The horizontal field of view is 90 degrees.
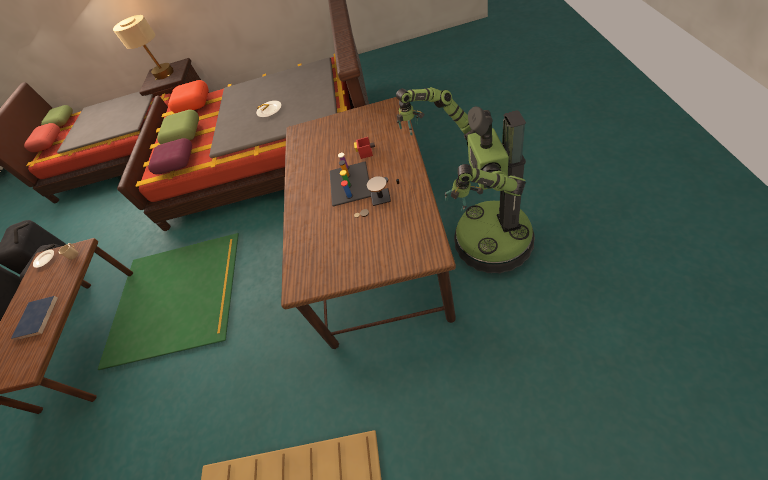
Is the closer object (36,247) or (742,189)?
(742,189)

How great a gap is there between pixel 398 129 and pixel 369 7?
2.893m

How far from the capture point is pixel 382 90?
15.188ft

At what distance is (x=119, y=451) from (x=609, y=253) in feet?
12.186

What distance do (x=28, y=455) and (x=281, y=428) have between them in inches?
76.97

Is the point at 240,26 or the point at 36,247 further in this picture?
the point at 240,26

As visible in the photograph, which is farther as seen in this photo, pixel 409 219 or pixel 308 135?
pixel 308 135

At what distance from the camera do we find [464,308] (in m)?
2.760

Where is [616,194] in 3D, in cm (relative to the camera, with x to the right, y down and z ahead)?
(183.9, -36.0, 305.6)

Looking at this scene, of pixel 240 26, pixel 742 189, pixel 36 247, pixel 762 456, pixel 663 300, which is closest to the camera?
pixel 762 456

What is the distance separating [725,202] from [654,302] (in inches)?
41.22

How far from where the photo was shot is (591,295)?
262.0 cm

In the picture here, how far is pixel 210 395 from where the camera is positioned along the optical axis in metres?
2.780

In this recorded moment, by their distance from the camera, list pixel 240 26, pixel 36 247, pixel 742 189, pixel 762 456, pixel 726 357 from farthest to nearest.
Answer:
pixel 240 26 > pixel 36 247 > pixel 742 189 > pixel 726 357 > pixel 762 456

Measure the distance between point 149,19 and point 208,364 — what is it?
4.214 m

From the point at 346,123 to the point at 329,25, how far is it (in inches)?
104.53

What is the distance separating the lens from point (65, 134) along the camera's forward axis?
4.657m

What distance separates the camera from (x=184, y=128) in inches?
146.68

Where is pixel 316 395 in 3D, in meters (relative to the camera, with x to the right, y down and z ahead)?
(-0.457, 1.053, 2.616)

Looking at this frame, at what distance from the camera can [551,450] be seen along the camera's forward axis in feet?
7.060

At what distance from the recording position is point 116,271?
375.4 cm

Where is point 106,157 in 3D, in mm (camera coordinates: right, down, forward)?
(-3143, -934, 4377)

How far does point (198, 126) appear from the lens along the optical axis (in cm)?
402.4
